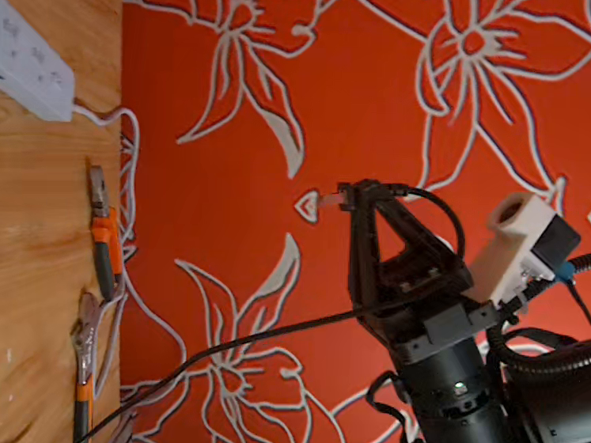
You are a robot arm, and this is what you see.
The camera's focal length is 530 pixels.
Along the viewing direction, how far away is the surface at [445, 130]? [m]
The depth of the surface at [445, 130] is 0.758 meters.

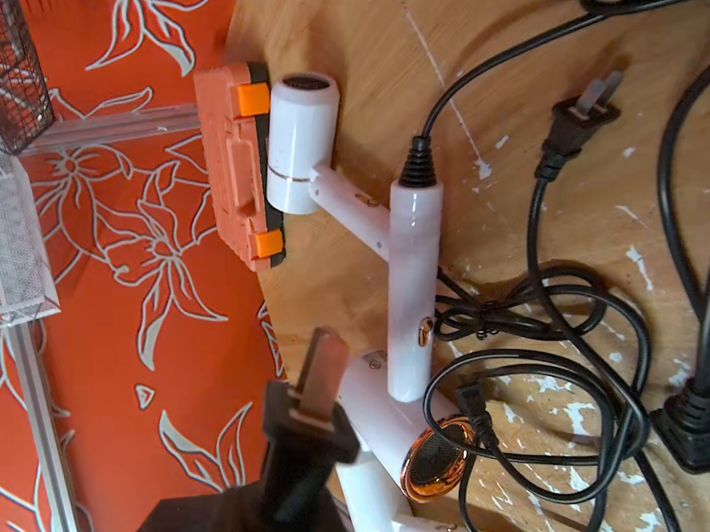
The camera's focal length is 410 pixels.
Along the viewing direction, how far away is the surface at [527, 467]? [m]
The depth of the surface at [527, 467] is 0.324 meters.

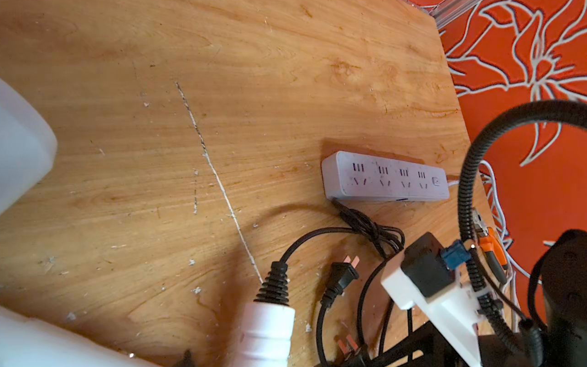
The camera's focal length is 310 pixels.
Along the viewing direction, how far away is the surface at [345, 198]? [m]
The depth of the surface at [345, 198] is 0.309 meters.

